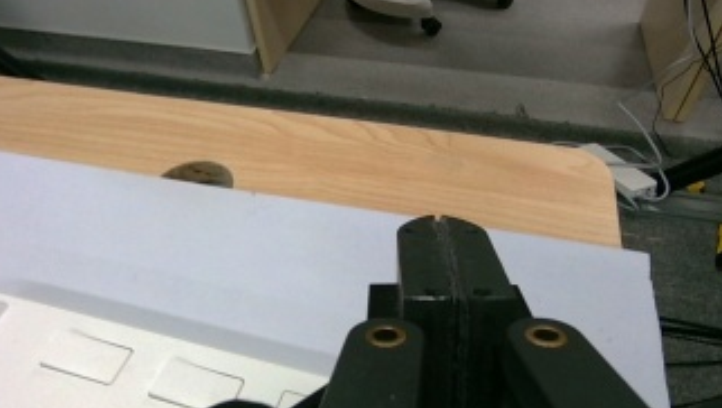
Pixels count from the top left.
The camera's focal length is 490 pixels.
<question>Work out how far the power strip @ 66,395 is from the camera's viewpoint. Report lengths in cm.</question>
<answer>I'd estimate 16.8 centimetres.</answer>
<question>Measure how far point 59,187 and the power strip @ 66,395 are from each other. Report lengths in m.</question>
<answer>Around 0.149 metres.</answer>
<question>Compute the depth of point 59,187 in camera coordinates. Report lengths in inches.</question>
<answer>About 11.0 inches from the camera.</answer>
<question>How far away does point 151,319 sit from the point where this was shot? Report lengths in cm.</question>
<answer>That's 21.5 centimetres.</answer>
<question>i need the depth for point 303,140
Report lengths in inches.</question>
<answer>About 13.0 inches from the camera.</answer>
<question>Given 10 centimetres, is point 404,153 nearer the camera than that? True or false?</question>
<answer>False</answer>
